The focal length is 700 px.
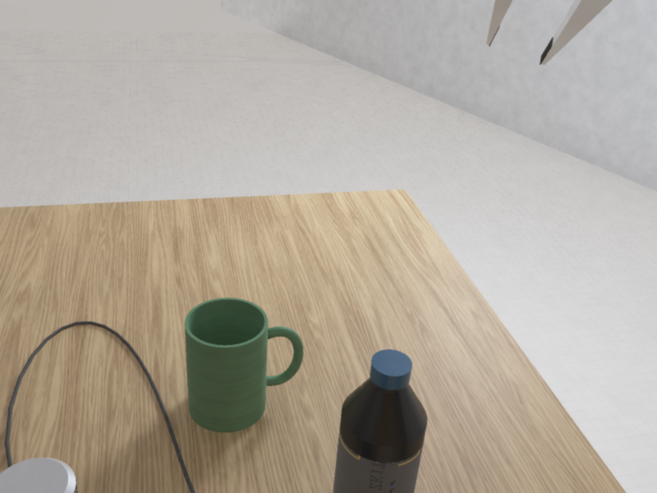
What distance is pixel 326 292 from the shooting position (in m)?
0.88

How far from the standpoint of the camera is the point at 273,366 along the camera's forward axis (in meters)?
0.75

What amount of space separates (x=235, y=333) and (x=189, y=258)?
0.26 metres

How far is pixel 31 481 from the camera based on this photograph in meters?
0.44

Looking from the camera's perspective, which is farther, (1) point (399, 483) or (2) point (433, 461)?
(2) point (433, 461)

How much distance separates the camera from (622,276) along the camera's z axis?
7.687ft

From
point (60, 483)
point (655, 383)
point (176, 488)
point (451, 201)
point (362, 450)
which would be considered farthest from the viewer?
point (451, 201)

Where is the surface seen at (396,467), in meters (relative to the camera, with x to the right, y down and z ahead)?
(0.050, 0.164, 0.519)

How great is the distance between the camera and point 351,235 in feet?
3.31

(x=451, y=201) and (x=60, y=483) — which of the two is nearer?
(x=60, y=483)

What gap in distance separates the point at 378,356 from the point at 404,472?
9.3cm

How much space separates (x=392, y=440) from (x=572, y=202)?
250.7cm

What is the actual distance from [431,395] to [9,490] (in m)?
0.42

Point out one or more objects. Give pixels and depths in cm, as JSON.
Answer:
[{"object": "bottle", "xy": [381, 430], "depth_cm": 50.7}, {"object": "mug", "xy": [232, 369], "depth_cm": 62.6}]

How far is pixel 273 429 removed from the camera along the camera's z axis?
0.67 meters

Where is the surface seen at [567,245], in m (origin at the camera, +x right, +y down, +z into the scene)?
(0.856, -0.004, 2.504)

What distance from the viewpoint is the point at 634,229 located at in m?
2.64

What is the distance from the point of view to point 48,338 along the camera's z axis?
761mm
